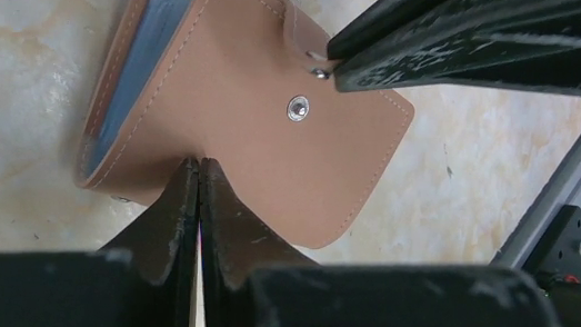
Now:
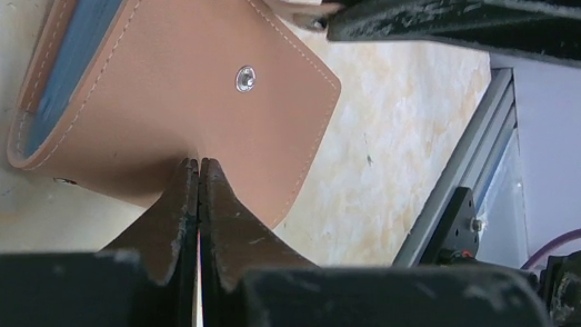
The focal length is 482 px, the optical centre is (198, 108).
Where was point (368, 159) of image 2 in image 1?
[448, 171]
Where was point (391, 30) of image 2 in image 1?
moved
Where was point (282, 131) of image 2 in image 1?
[338, 142]
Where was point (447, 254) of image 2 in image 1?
[545, 276]
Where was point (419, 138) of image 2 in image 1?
[513, 150]
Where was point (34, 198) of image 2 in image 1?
[106, 194]
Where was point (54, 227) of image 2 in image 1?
[123, 221]
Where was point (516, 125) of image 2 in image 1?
out of view
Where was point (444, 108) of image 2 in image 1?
[547, 118]
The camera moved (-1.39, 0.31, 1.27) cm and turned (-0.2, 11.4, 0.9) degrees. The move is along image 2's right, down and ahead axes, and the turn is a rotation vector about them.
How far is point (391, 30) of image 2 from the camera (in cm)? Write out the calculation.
Match in image 1: it moved, so can't triangulate
Estimated depth ≈ 13.1 cm
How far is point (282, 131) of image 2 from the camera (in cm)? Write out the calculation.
Match in image 1: (338, 142)
Lens distortion: small
Without the rotation = (338, 142) rotated by (0.2, -11.4, -0.9) degrees = (239, 138)
Shift in x = 239 - 282 = -43 px
Pixels from centre = 239 - 198 = 41 px
Depth = (focal length · move right - pixels from centre · move ahead) / shift = (482 · (-1.39) - 41 · 1.27) / (-43) = (-669.98 - 52.07) / (-43) = -722.05 / (-43) = 16.8 cm
